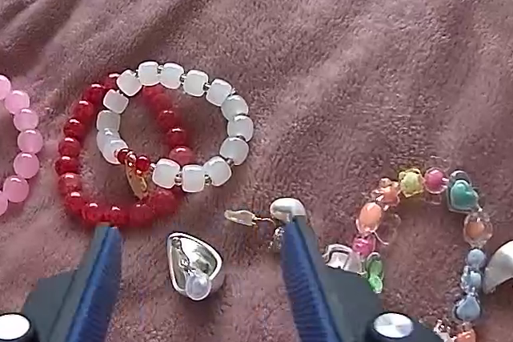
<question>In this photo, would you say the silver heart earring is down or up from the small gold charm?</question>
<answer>Down</answer>
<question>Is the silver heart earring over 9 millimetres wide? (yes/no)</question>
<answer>Yes</answer>
